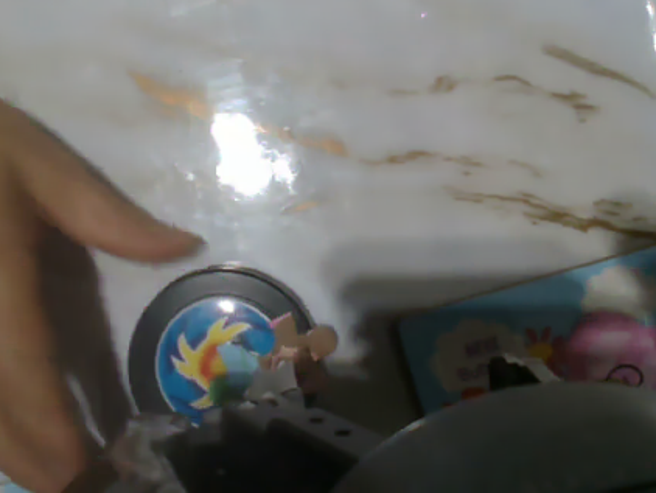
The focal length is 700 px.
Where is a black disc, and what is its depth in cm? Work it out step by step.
Pixel: (213, 311)
Opposite edges: (134, 394), (273, 278)
Span in pixels = √((273 − 134)² + (394 − 278)²) = 181 px
Actual span ≈ 6.8 cm
Distance = focal length × actual span / span in pixels = 700 × 6.8 / 181 = 26.3 cm
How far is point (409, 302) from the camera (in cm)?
29.1
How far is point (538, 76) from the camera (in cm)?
29.2
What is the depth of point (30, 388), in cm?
22.7
